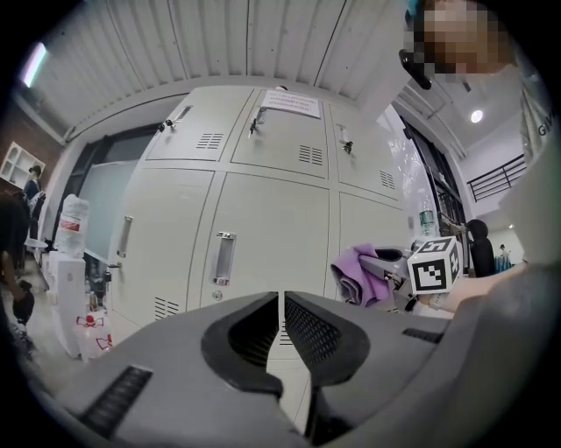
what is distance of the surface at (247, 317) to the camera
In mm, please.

around 65mm

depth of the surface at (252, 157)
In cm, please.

around 32cm

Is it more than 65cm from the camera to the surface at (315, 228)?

no

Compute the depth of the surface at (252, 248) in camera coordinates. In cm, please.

around 27cm

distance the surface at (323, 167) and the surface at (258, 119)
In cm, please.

around 27cm

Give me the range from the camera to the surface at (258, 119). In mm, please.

around 361mm

